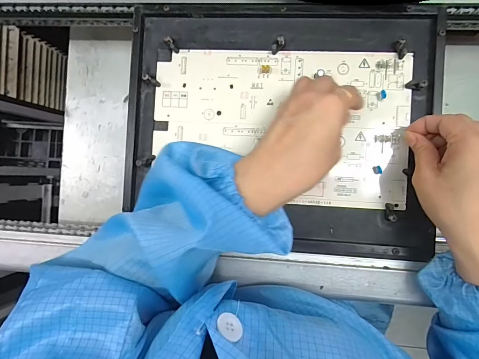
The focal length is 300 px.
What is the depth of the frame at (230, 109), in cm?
33.6
